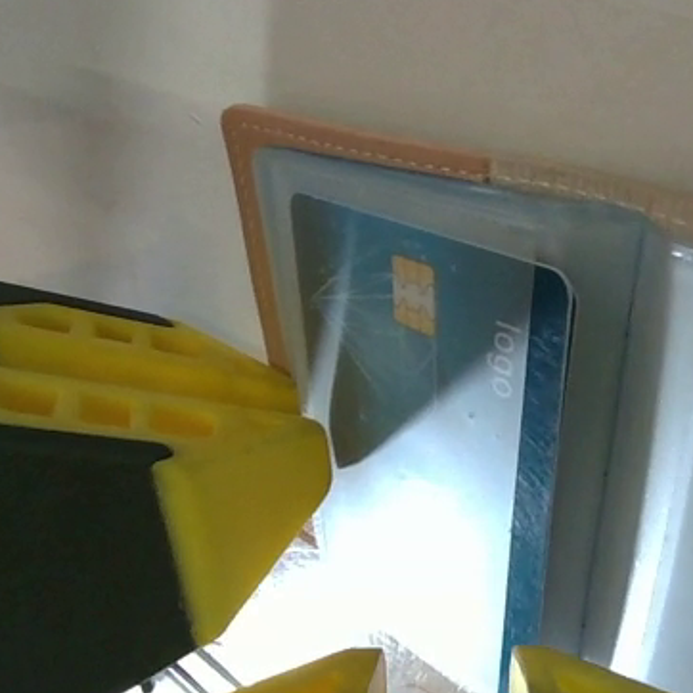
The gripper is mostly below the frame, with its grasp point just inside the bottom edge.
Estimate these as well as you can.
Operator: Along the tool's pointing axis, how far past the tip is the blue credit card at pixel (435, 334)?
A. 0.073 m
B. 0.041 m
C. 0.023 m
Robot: B. 0.041 m
